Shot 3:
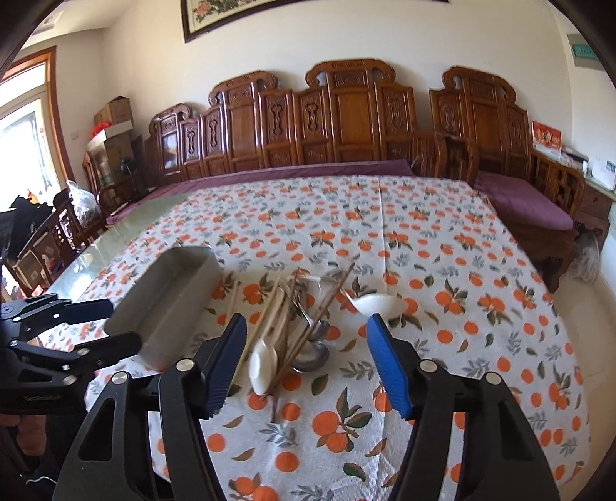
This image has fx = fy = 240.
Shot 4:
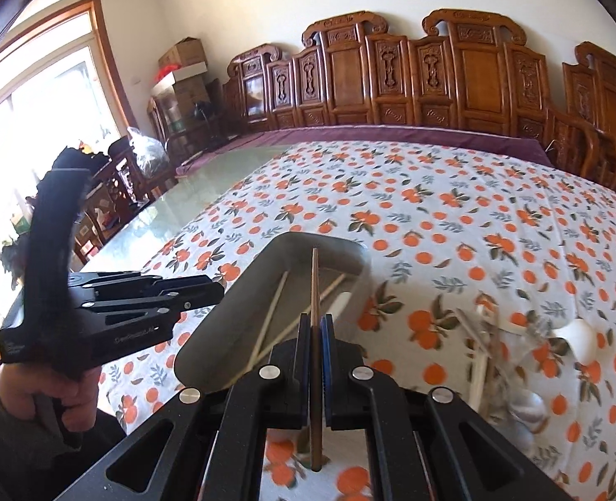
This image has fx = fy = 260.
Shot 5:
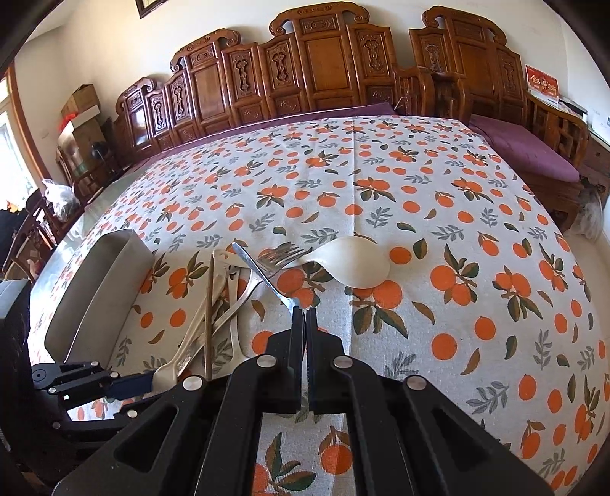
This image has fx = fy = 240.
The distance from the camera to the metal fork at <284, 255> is 0.24 m.
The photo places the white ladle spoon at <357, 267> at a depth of 0.19 m.
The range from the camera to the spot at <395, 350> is 0.15 m.
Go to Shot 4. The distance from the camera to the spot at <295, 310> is 0.28 m.
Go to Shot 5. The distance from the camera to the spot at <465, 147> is 0.34 m.
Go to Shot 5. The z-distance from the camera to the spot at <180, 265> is 0.26 m.
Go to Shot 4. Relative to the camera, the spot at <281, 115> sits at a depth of 1.51 m.
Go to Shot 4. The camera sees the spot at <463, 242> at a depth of 0.29 m.
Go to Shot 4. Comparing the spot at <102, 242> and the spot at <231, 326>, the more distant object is the spot at <102, 242>.
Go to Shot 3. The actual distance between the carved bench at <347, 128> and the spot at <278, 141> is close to 0.42 m.
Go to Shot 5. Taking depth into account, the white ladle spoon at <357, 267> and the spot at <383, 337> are 0.06 m apart.
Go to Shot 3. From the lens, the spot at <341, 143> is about 1.23 m away.
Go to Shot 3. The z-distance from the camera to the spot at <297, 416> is 0.19 m.
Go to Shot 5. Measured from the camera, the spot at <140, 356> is 0.18 m away.
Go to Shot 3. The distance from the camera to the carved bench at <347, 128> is 1.19 m.
